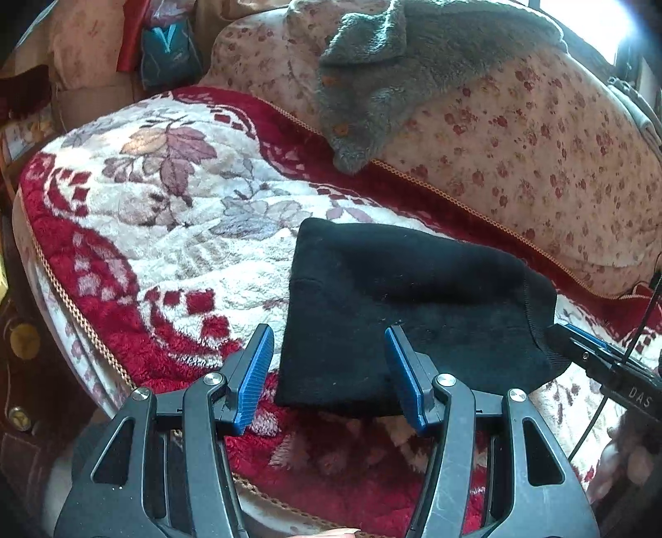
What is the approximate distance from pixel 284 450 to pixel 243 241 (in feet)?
0.712

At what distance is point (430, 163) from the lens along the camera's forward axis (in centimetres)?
42.2

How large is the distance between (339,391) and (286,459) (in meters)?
0.075

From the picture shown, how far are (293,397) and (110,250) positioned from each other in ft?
0.871

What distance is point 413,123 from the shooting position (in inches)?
16.33

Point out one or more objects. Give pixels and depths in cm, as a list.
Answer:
- folded black pants [414,315]: 17.0 cm
- red-and-white floral blanket [166,232]: 27.2 cm

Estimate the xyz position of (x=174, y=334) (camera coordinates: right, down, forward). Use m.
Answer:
(-0.130, 0.054, 0.184)

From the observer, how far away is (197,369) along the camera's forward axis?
0.168 meters

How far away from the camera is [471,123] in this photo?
0.384 meters

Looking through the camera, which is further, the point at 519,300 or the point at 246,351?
the point at 519,300

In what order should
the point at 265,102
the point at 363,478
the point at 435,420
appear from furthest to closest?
1. the point at 265,102
2. the point at 363,478
3. the point at 435,420

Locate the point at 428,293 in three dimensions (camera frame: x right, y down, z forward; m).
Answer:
(0.074, 0.016, 0.177)

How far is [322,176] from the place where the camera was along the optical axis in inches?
17.59

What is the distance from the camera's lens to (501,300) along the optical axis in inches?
7.18

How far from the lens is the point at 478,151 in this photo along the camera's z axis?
391 mm

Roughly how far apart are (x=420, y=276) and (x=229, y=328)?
0.156 m

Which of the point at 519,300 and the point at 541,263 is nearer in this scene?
the point at 519,300

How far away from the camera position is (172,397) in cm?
7.1
